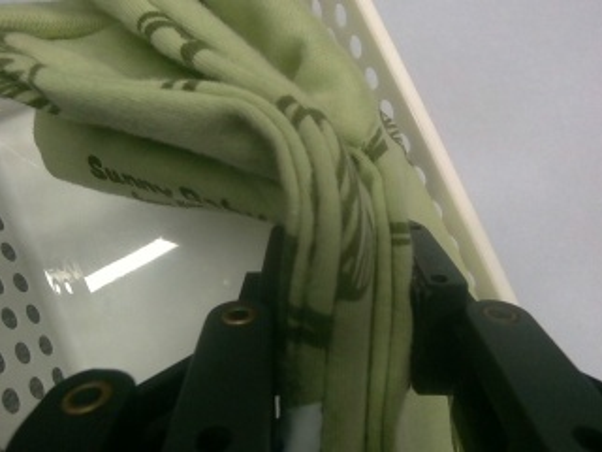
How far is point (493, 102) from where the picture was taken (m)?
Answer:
Its depth is about 0.238 meters.
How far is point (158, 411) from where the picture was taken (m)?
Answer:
Its depth is about 0.066 meters.
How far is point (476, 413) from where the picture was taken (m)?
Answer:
Its depth is about 0.066 meters.
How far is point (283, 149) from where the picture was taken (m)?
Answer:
Its depth is about 0.074 meters.
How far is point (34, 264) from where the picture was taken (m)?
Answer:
Its depth is about 0.184 meters.
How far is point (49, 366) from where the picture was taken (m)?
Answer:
Its depth is about 0.167 meters.
